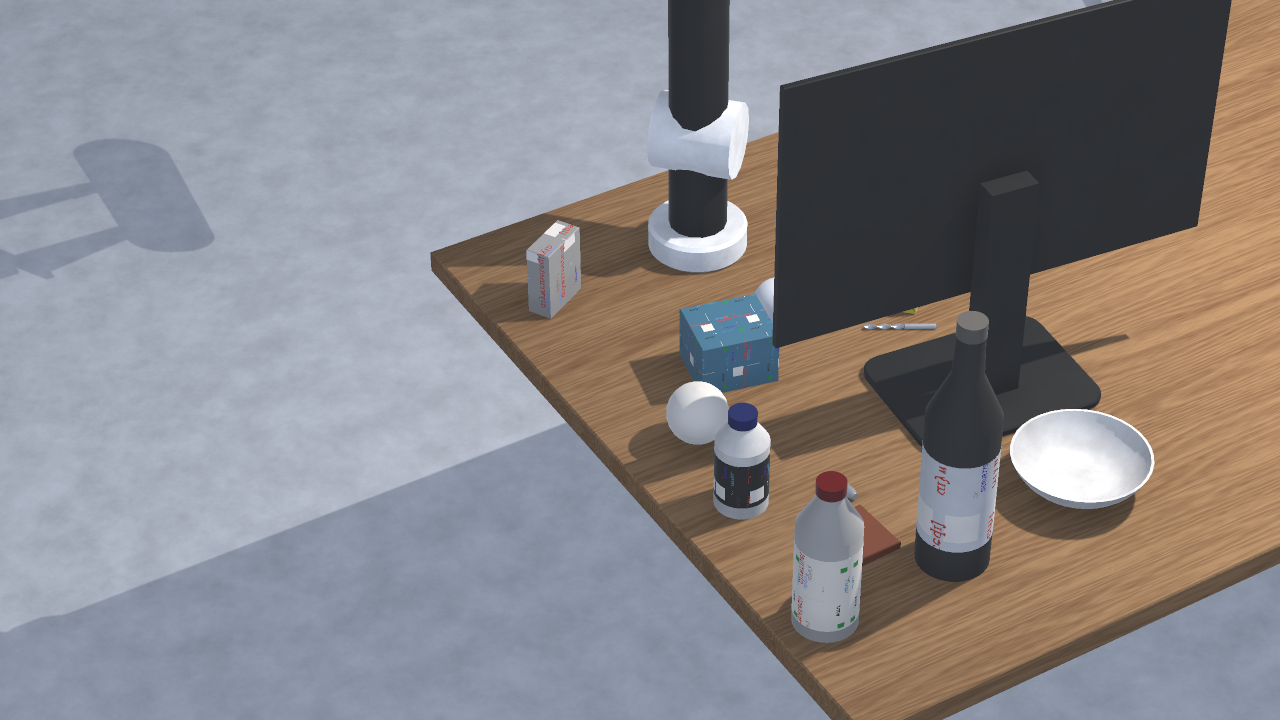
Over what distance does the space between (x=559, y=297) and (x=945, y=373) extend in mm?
443

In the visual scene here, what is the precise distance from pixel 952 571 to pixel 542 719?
3.170 ft

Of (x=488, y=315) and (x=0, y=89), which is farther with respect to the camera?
(x=0, y=89)

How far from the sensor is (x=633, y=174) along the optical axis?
4.43 m

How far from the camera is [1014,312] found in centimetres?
280.0

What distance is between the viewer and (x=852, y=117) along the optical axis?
2.58 meters

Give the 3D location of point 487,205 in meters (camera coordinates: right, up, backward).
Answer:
(-0.251, 0.254, -4.367)

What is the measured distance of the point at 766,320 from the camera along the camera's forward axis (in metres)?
2.88

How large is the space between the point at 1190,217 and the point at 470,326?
1.52 m

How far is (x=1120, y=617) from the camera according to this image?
261.2 centimetres

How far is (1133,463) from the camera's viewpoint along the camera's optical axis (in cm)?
276.4

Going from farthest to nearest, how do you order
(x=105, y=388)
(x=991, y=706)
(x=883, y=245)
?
(x=105, y=388) > (x=991, y=706) > (x=883, y=245)

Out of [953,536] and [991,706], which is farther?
[991,706]

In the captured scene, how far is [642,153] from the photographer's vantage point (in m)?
4.48

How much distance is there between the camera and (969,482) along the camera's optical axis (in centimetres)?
257.0

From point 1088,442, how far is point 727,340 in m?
0.40

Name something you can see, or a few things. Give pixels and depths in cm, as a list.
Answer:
- bottle [960, 463]: 255.5 cm

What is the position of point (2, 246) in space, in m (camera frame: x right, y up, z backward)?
(-1.029, 0.183, -4.289)
